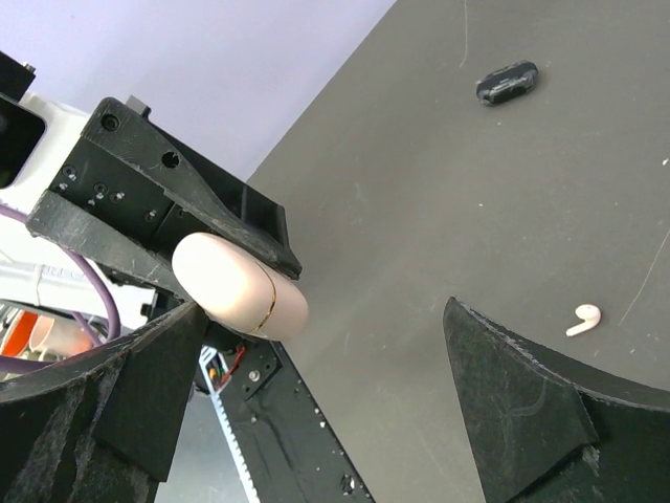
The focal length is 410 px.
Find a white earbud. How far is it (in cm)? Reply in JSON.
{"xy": [587, 311], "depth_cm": 33.5}
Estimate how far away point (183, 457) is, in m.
0.547
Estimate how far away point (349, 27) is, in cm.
73.5
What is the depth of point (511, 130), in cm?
46.0
